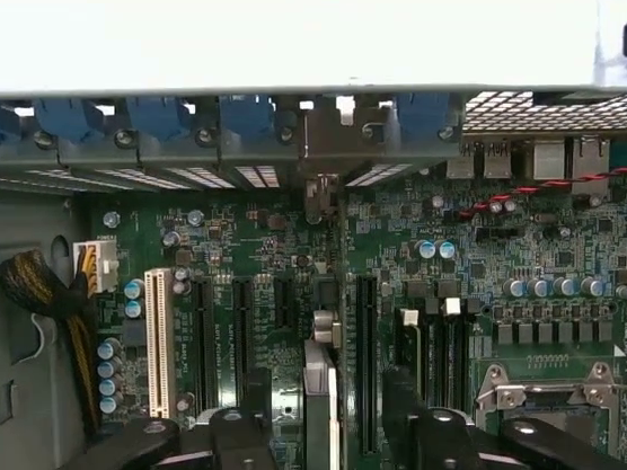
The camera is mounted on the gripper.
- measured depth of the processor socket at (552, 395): 0.23 meters.
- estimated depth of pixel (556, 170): 0.20 meters.
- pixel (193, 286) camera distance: 0.21 meters.
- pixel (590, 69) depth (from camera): 0.08 meters.
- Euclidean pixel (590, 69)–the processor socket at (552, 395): 0.21 meters.
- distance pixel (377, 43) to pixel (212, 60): 0.03 meters.
